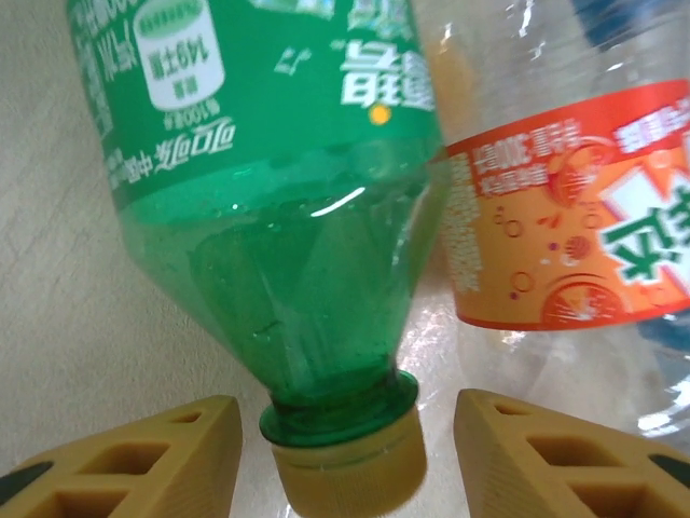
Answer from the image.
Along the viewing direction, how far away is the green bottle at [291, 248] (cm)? 6.1 centimeters
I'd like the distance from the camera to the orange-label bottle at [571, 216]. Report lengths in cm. 7.5 centimeters
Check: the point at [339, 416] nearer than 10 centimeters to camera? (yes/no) yes
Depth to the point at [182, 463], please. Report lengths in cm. 6.4 centimeters
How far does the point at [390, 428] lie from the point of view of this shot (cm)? 7.0 centimeters
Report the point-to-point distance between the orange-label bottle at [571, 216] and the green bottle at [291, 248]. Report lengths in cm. 5.1 centimeters
